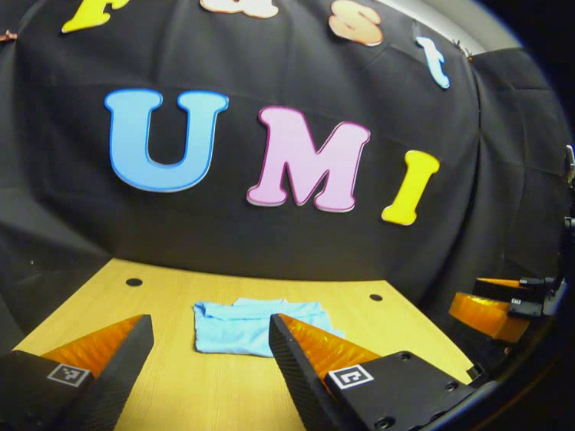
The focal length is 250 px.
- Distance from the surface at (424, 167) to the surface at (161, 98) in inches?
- 34.9 inches
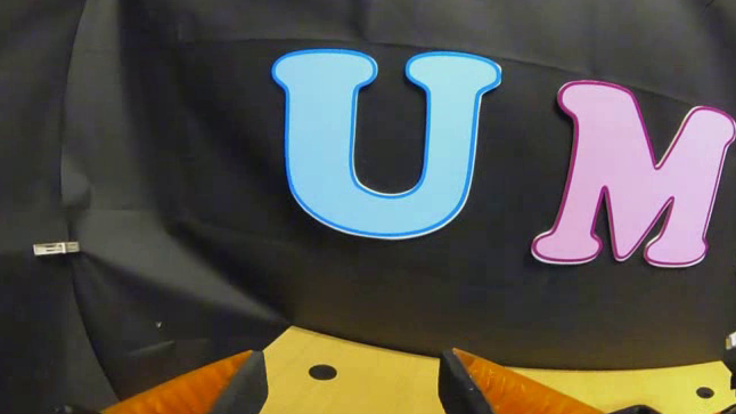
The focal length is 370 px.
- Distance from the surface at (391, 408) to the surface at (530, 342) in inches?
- 11.4 inches
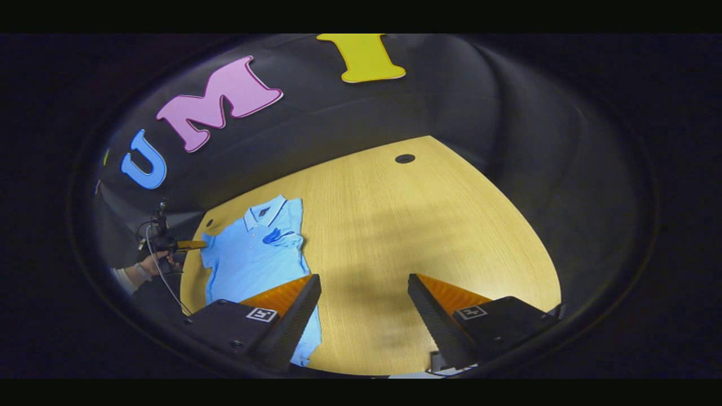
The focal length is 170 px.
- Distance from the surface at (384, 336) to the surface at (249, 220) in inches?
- 20.0 inches
